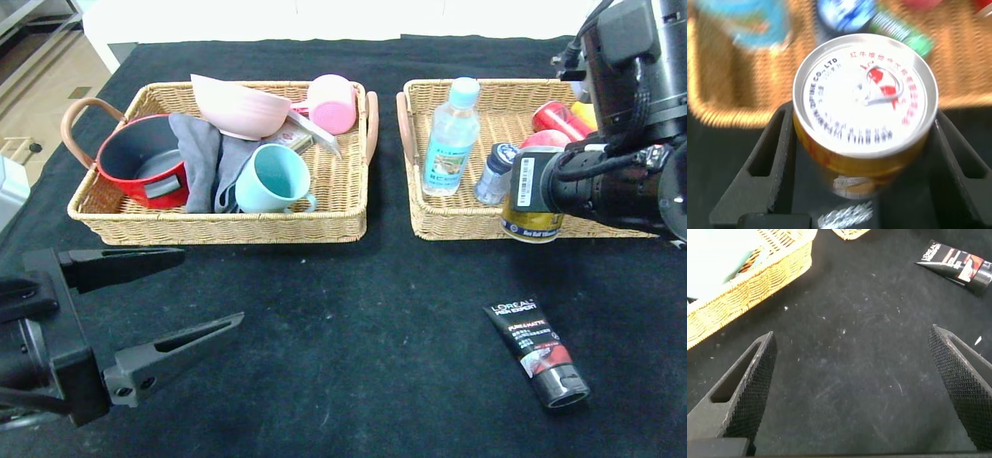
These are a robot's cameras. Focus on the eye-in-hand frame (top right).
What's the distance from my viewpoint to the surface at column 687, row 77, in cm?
about 25.3 cm
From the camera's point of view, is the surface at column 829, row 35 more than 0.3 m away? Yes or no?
no
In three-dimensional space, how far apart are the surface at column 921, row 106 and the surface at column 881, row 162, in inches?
about 1.2 in
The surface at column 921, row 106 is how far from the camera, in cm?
about 10.0 cm
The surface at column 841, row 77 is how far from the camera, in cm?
about 10.4 cm
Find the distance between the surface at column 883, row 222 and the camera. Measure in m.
about 0.245 m
